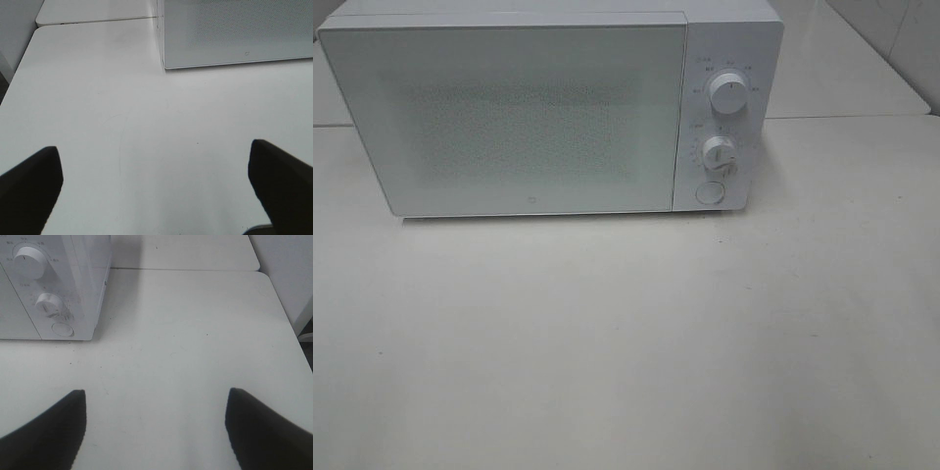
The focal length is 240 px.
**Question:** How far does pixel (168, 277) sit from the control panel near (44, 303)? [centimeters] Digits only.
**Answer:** 32.1

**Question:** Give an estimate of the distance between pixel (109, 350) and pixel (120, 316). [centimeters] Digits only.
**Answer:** 9.2

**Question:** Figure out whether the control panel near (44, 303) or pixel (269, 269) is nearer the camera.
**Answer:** control panel near (44, 303)

